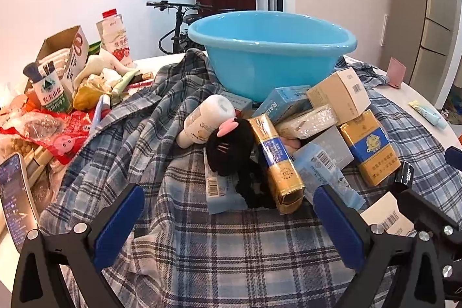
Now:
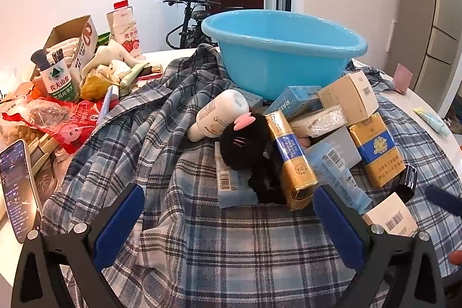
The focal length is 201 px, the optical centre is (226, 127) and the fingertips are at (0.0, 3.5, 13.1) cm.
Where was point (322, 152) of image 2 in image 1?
[311, 154]
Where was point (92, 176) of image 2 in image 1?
[85, 186]
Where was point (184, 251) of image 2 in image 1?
[174, 258]
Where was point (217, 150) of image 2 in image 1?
[205, 156]
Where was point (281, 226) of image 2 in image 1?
[272, 231]
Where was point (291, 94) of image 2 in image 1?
[278, 96]
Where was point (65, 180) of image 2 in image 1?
[60, 191]
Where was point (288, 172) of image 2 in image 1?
[273, 177]
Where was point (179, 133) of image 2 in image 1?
[168, 141]
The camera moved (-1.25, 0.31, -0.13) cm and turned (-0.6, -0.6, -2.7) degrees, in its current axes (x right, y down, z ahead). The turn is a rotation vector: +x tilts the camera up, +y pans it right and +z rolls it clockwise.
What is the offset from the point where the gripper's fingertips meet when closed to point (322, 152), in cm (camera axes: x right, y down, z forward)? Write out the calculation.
In image 1: (311, 154)
Lens distortion: too large to triangulate
Estimated depth ≈ 17.9 cm
Right of the camera ≈ 9.3 cm
Down from the camera ≈ 2.5 cm
Offset = (right, down, depth) - fingertips = (9.3, 2.5, 17.9) - (0.0, 3.5, 13.1) = (9.3, -1.0, 4.8) cm
Between the fingers? no
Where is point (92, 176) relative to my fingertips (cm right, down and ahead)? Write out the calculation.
In image 1: (85, 186)
Lens distortion: too large to triangulate
Estimated depth ≈ 19.8 cm
Right of the camera ≈ -16.4 cm
Down from the camera ≈ 5.9 cm
Offset = (right, down, depth) - fingertips = (-16.4, 5.9, 19.8) - (0.0, 3.5, 13.1) = (-16.4, 2.4, 6.7) cm
Between the fingers? no
